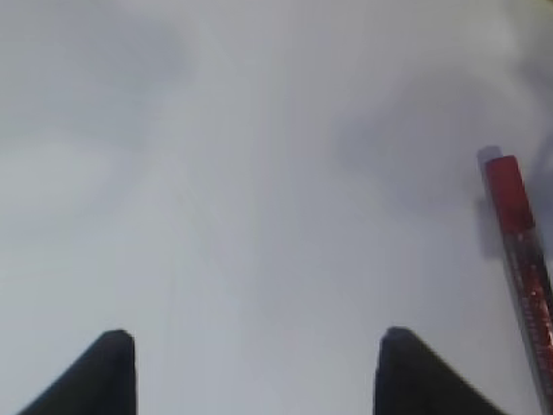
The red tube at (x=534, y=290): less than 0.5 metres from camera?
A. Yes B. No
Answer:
A
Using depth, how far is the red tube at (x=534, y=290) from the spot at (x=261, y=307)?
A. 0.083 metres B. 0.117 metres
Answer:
B
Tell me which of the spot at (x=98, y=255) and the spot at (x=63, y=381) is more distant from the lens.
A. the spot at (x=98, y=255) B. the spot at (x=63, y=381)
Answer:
A
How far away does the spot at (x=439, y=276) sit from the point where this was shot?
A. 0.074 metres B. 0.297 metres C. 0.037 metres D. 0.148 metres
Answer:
B
